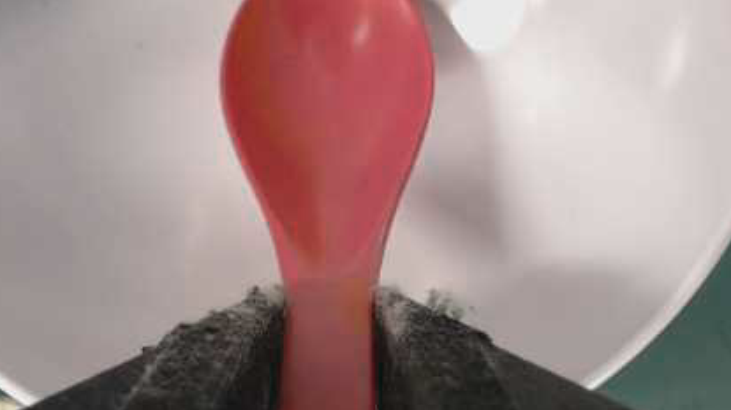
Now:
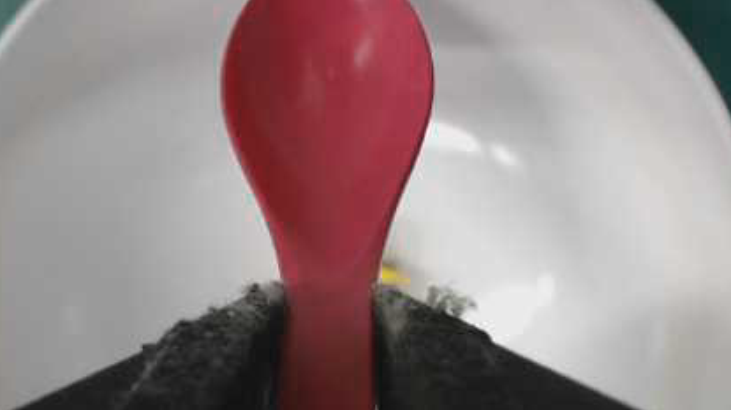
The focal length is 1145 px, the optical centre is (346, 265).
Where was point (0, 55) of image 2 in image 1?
out of view
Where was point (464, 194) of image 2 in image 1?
out of view
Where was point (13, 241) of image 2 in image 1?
out of view
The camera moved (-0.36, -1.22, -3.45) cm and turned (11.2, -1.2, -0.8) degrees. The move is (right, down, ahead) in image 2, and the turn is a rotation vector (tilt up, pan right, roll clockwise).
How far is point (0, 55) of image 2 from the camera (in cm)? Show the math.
Match in image 1: out of view, so can't triangulate
Estimated depth ≈ 22.3 cm
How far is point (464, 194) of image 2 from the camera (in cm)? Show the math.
Match in image 1: out of view, so can't triangulate
Estimated depth ≈ 26.8 cm
